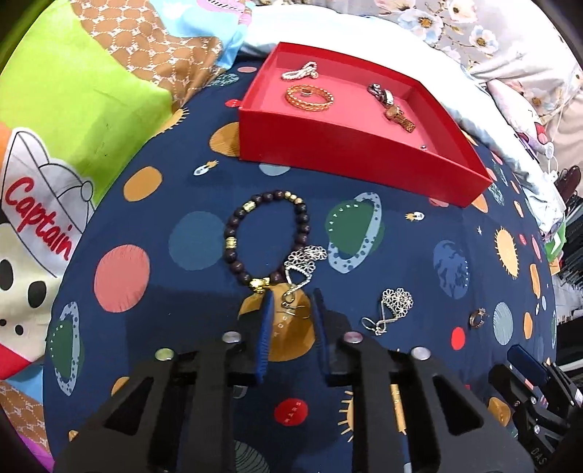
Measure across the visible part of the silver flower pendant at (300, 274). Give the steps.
True size ≈ 1.9 cm
Endpoints: (284, 263), (309, 281)
Apparent size = √((309 − 284)² + (281 − 263)²) = 31 px
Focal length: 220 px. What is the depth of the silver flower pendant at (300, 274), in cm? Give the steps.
Depth = focal length × true size / apparent size = 220 × 1.9 / 31 = 13.5 cm
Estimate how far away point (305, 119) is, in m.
0.134
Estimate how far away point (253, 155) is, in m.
0.167
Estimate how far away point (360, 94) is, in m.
0.276
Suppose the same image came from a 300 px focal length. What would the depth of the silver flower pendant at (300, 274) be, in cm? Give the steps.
Depth = focal length × true size / apparent size = 300 × 1.9 / 31 = 18.4 cm
